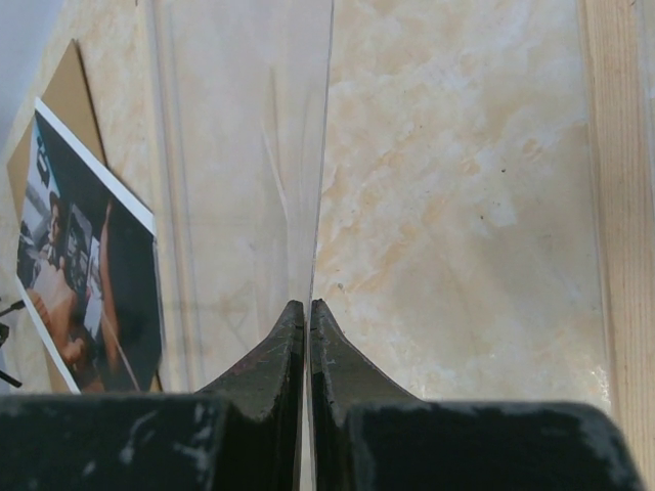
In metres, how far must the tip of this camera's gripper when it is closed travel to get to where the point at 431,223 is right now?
0.107

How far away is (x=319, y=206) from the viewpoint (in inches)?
10.94

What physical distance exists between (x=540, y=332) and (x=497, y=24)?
0.142m

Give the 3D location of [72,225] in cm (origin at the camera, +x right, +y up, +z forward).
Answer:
(-30.9, 2.4, 52.6)

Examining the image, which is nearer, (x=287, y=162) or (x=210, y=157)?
(x=287, y=162)

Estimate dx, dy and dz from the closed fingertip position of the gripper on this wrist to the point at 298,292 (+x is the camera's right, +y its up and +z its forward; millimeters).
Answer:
(-13, -9, 142)

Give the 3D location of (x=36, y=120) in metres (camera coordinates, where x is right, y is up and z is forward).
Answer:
(-0.388, 0.167, 0.579)

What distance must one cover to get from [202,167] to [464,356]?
0.246 m

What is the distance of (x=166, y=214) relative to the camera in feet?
1.271

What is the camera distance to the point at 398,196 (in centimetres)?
24.2

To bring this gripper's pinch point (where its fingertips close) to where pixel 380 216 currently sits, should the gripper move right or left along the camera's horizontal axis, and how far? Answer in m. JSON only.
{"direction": "right", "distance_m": 0.036}

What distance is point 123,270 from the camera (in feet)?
1.466

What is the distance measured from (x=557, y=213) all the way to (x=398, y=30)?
0.126 metres

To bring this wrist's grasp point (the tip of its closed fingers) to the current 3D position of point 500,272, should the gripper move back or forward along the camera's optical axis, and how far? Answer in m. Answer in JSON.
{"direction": "forward", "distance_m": 0.060}

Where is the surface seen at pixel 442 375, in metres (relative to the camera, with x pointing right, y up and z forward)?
(0.060, -0.068, 0.231)

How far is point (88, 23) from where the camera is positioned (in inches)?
18.64

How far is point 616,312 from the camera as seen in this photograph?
0.590 feet

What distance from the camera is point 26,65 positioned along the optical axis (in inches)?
23.86

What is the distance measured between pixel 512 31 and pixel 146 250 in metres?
0.349

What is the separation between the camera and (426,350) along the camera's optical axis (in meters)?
0.236

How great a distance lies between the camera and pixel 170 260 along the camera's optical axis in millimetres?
389

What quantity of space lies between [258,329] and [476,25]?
0.768ft

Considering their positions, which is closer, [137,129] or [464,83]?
[464,83]

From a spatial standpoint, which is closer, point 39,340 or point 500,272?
point 500,272

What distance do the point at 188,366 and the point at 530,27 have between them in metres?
0.350

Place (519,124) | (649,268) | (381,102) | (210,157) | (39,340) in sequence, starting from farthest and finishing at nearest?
1. (39,340)
2. (210,157)
3. (381,102)
4. (519,124)
5. (649,268)

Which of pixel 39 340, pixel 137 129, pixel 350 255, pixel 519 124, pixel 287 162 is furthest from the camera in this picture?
pixel 39 340
